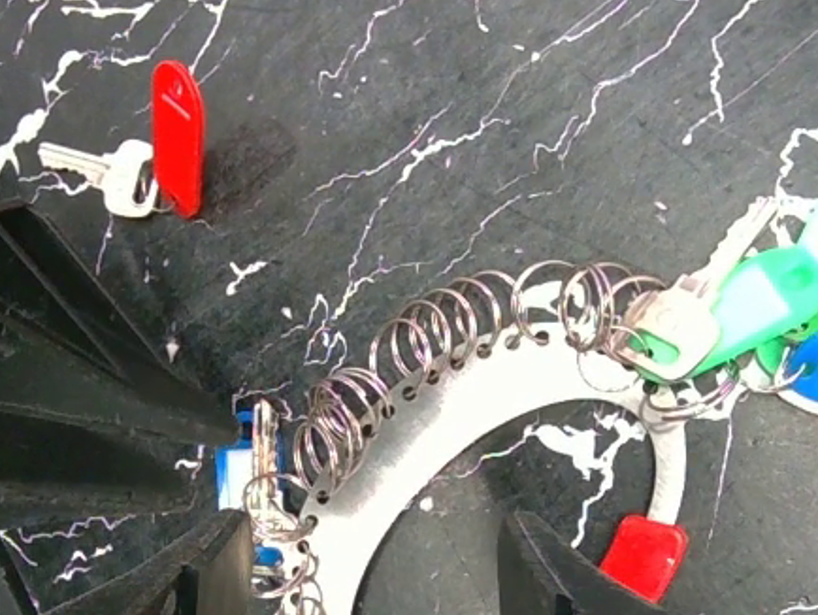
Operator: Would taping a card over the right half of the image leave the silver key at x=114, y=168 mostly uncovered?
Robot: Yes
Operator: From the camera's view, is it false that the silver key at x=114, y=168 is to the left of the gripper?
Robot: No
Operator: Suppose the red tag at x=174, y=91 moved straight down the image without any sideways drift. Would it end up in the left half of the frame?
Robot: Yes
